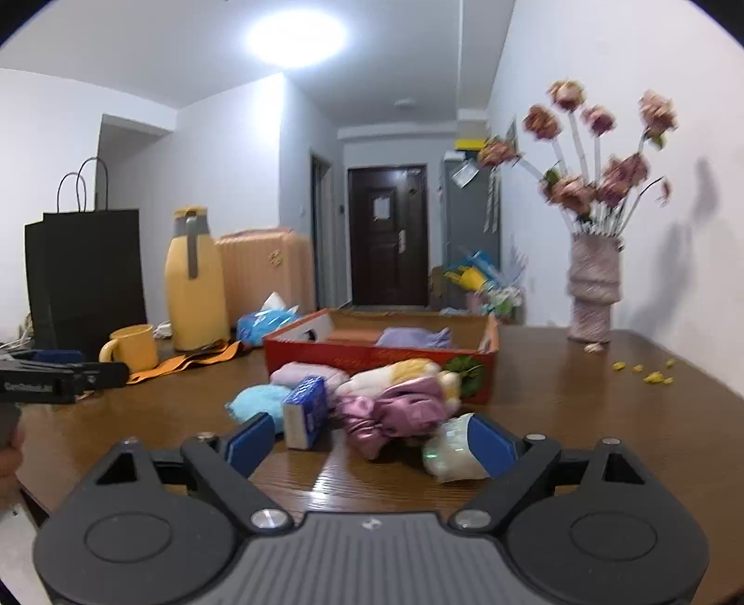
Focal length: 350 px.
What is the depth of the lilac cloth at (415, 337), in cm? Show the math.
Physical size: about 12.5 cm
Endpoints: (380, 337), (451, 338)
Size in the image = sqrt((451 - 380)^2 + (338 - 337)^2) = 71 px
Distance from the camera = focal length * physical size / size in the image = 350 * 12.5 / 71 = 61.6 cm
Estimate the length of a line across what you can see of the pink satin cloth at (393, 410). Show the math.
Physical size: about 10.0 cm
Endpoints: (347, 432), (442, 389)
Size in the image = sqrt((442 - 347)^2 + (432 - 389)^2) = 104 px
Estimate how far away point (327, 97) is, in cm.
327.2
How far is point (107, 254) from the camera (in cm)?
53.2
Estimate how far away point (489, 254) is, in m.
3.104
